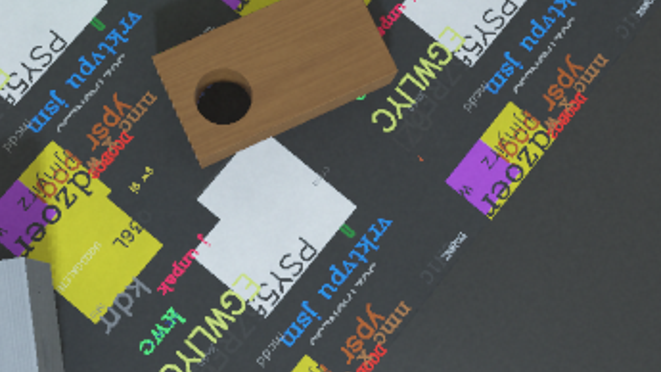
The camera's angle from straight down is 9°.
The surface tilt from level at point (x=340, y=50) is 0°.
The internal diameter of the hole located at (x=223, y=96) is 4.2 centimetres.
